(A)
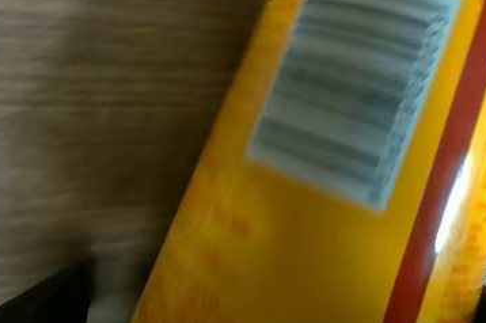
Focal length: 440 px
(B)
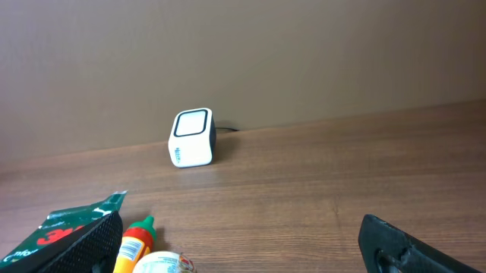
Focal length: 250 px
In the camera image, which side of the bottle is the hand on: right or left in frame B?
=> right
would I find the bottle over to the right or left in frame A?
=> right
